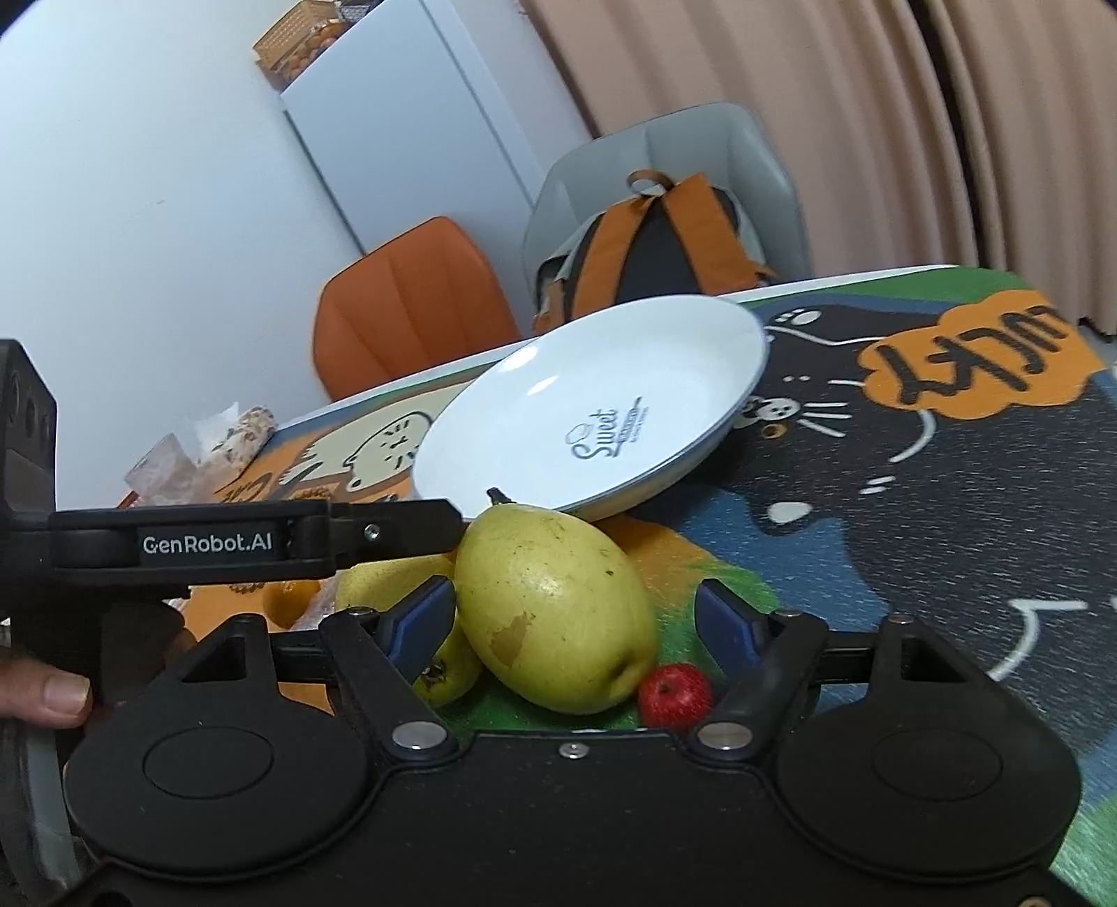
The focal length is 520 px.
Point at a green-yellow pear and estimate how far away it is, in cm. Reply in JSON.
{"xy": [556, 612], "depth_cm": 14.0}
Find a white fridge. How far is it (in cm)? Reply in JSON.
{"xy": [440, 105], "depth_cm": 89.2}
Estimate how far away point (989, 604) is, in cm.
12.4
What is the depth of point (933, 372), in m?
0.219
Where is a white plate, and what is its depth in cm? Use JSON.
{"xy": [599, 414], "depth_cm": 31.4}
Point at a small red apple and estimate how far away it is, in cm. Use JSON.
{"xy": [676, 697], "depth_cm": 13.8}
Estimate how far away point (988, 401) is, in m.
0.187
